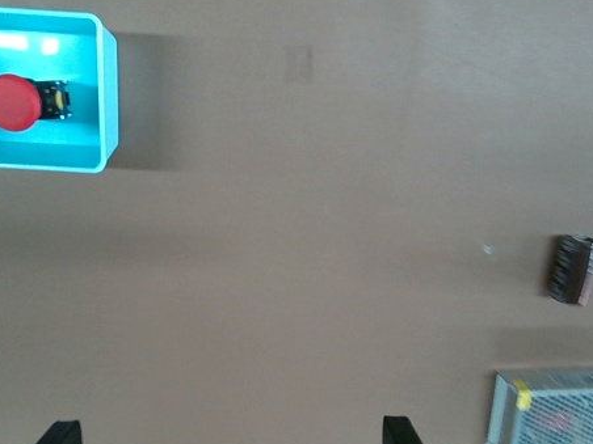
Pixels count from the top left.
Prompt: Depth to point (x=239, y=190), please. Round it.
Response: ~18 in

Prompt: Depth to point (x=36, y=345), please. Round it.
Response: ~19 in

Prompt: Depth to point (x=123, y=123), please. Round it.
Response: ~17 in

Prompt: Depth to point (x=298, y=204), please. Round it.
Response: ~18 in

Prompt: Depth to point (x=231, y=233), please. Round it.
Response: ~18 in

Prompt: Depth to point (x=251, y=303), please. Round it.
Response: ~19 in

